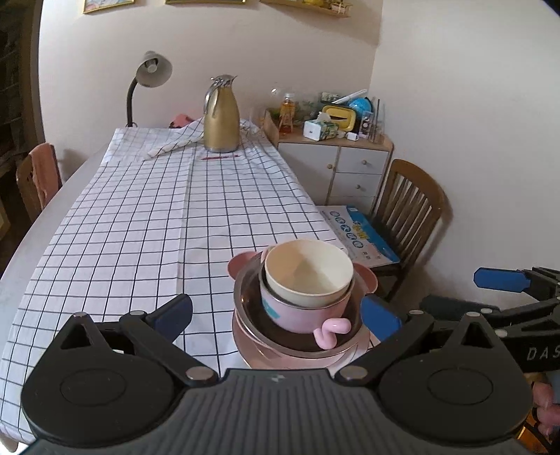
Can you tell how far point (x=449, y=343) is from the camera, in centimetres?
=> 6.6cm
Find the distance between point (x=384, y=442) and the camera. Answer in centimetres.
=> 3.5cm
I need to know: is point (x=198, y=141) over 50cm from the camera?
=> Yep
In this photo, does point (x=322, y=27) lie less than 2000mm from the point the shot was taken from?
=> Yep
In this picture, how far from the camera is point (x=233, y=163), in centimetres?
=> 87.9cm
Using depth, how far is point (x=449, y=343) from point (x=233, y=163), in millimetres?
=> 885mm
